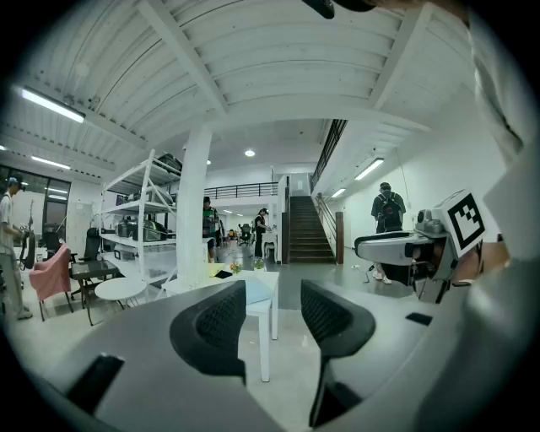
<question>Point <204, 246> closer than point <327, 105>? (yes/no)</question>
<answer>yes</answer>
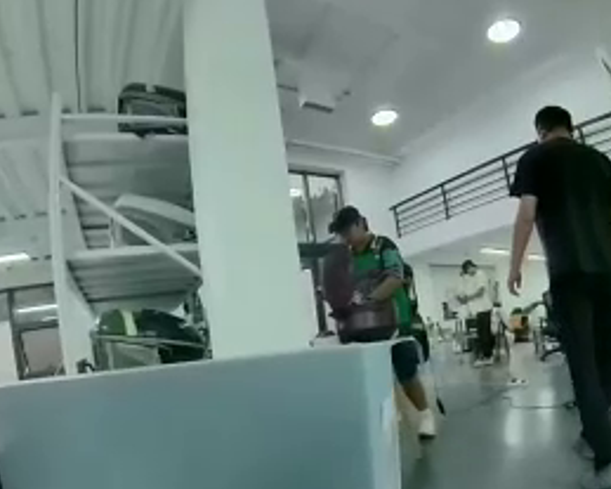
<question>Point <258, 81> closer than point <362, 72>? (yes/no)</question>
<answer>yes</answer>
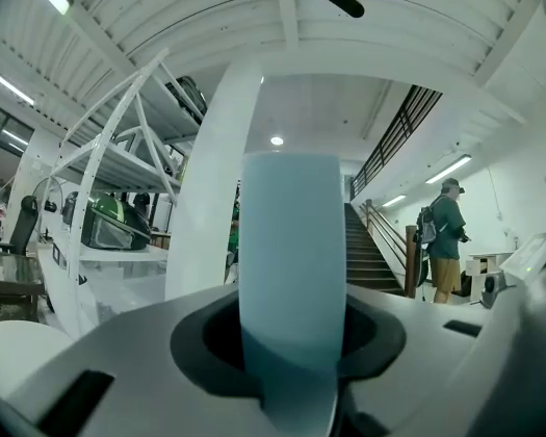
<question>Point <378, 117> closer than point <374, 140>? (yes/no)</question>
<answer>yes</answer>
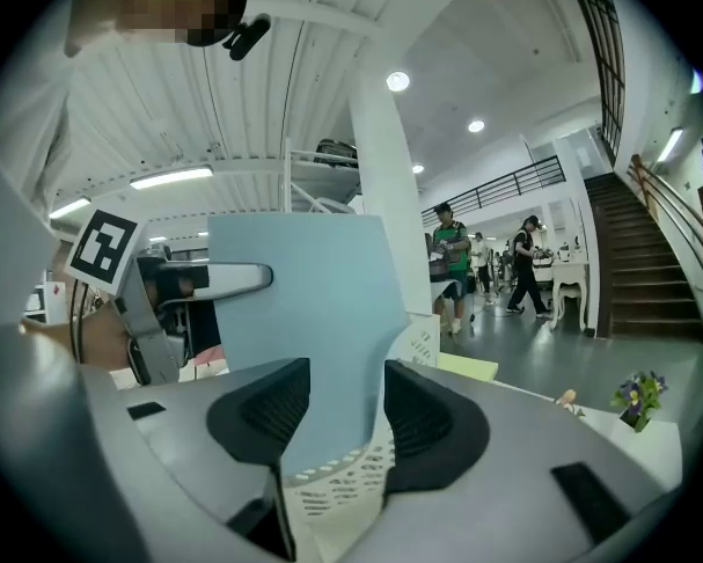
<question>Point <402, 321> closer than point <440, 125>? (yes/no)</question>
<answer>yes</answer>
